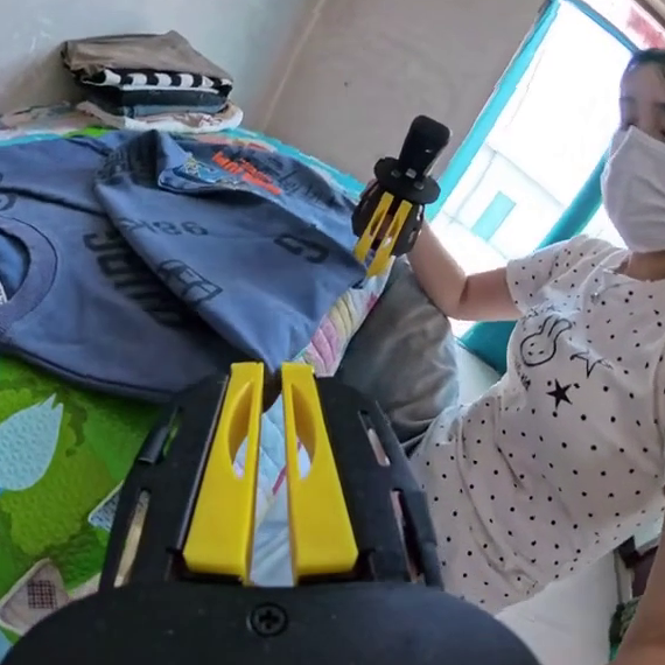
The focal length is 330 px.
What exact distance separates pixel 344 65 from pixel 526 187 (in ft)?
4.295

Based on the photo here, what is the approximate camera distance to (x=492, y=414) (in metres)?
0.430

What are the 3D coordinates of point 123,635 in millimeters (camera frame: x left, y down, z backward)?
(32, 50, -32)

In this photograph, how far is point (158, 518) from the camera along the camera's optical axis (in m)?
0.058

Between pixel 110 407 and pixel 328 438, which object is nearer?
pixel 328 438

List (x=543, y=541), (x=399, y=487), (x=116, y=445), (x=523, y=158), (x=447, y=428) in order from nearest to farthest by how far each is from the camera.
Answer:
(x=399, y=487) < (x=116, y=445) < (x=543, y=541) < (x=447, y=428) < (x=523, y=158)

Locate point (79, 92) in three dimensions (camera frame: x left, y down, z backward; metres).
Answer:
(0.755, -0.797, -0.678)

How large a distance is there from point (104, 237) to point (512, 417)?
0.528 metres

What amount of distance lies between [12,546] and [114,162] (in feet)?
1.736

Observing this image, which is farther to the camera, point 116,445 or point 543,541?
point 543,541

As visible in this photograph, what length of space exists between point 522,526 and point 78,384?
1.566ft

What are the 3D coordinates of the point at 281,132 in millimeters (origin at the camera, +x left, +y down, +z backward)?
(284, -1298, -1900)

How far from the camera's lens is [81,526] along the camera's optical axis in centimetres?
12.6

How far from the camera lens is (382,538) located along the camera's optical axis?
63 mm

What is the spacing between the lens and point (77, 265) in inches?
9.70

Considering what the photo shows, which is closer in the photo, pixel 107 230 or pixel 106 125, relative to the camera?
pixel 107 230

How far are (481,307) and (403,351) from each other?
0.195 metres

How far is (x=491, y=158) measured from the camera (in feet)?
5.798

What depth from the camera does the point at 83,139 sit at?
0.422 meters

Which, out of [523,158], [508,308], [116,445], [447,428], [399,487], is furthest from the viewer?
[523,158]

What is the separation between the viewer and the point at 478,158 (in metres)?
1.789

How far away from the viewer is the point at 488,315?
67.4cm

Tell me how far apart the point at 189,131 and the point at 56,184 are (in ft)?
2.046
